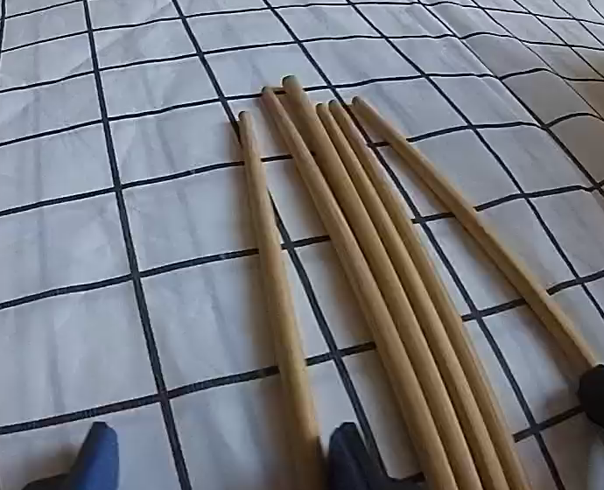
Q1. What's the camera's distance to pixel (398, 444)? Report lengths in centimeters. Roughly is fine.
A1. The camera is 13 centimeters from pixel (398, 444).

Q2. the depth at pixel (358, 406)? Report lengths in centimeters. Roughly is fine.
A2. It's about 14 centimeters away.

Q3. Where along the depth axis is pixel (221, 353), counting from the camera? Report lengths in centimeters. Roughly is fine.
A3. Depth: 14 centimeters.

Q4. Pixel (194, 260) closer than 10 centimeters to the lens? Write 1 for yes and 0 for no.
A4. 0

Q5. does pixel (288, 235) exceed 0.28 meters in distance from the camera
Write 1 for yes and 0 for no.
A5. 0

